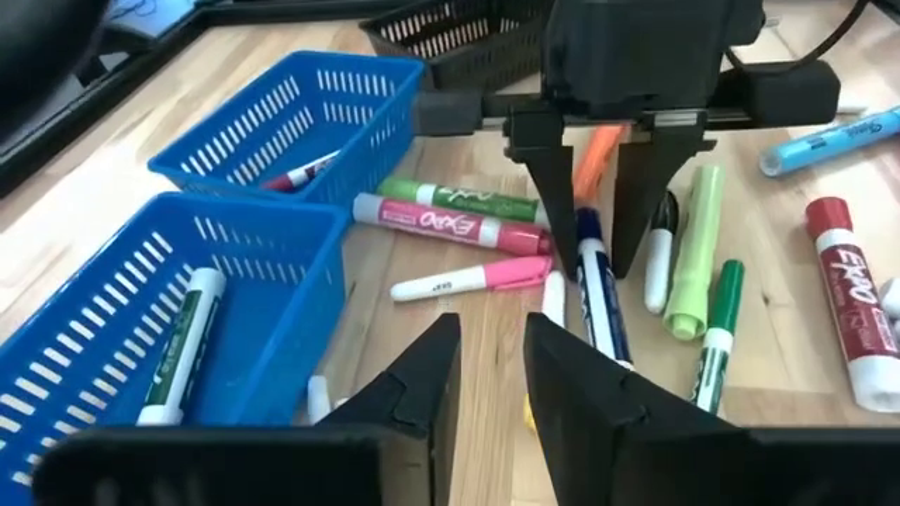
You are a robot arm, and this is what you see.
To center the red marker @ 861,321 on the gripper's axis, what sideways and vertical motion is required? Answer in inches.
right by 6.5, down by 1.5

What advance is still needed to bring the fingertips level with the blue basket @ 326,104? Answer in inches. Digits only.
11.3

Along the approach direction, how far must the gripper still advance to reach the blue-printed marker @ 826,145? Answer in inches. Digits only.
7.3

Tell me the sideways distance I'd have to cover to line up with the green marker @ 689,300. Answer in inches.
right by 3.9

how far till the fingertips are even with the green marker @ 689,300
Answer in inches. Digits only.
3.7

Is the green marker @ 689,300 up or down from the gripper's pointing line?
down

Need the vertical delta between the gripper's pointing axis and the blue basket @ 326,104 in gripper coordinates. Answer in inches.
up by 1.8

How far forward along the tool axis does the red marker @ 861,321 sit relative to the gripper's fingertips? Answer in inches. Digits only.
3.1

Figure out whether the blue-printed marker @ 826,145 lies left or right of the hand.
right

